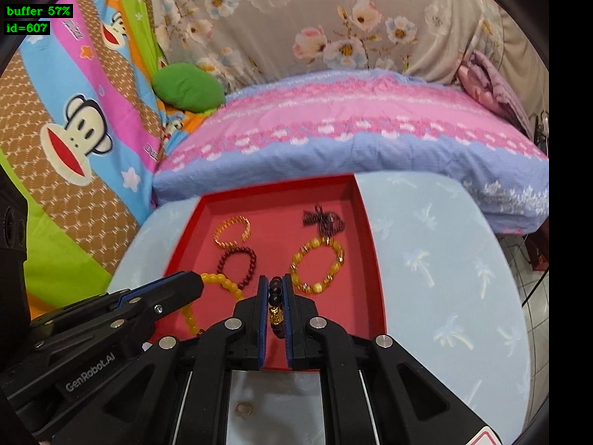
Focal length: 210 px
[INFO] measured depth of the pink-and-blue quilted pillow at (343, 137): 0.381m.
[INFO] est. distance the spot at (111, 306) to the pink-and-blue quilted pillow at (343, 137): 0.439m.
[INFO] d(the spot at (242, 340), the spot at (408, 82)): 1.146m.
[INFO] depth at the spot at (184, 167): 0.469m.
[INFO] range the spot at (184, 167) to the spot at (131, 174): 0.137m.
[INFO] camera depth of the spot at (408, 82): 0.669m.
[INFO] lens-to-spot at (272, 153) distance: 0.401m.
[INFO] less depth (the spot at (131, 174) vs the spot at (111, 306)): The spot at (111, 306).
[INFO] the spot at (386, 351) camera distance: 0.058m.
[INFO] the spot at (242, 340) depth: 0.073m.
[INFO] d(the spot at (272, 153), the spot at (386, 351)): 0.396m.
